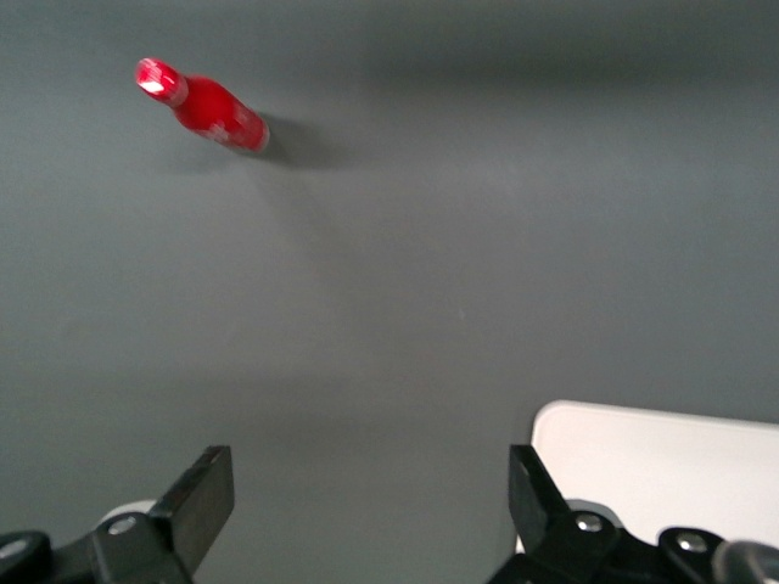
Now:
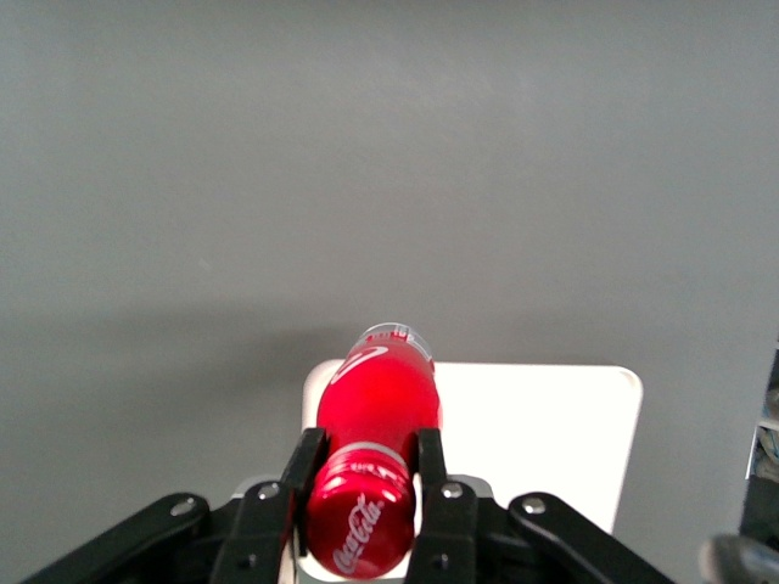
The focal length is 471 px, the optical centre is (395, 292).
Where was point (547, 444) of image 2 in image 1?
[748, 490]
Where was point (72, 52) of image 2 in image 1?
[380, 144]
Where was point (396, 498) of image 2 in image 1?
moved
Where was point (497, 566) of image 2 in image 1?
on the gripper
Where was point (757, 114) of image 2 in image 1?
out of view
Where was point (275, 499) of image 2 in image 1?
on the gripper
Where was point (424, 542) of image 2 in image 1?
on the gripper
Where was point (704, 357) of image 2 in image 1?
out of view
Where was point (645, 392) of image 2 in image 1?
out of view
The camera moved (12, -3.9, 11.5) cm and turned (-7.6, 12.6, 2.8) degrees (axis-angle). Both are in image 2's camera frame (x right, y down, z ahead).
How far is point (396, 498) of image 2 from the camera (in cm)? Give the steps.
Match in image 1: it moved, so can't triangulate
Depth ≈ 11.7 cm
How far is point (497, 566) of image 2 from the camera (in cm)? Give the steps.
Match in image 1: it moves with the camera, so can't triangulate
Depth ≈ 9.6 cm
